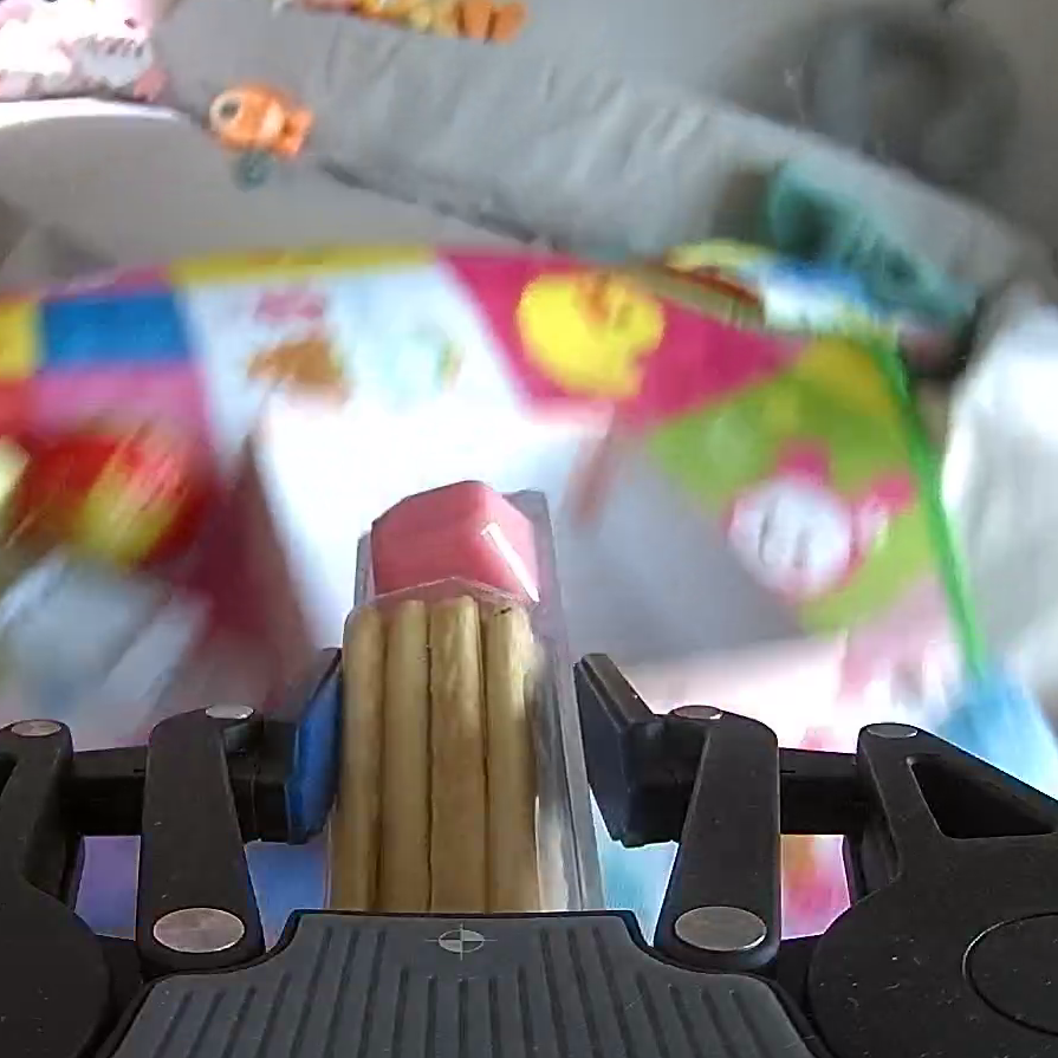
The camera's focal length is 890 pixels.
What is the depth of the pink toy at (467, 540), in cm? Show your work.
Real size ≈ 2.8 cm
Edges: (370, 536), (533, 543)
Size in pixels = √((533 − 370)² + (543 − 536)²) = 163 px
Depth = focal length × real size / size in pixels = 890 × 2.8 / 163 = 15.3 cm
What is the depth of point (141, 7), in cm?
175.2
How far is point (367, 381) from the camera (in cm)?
53.6
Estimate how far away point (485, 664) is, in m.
0.126
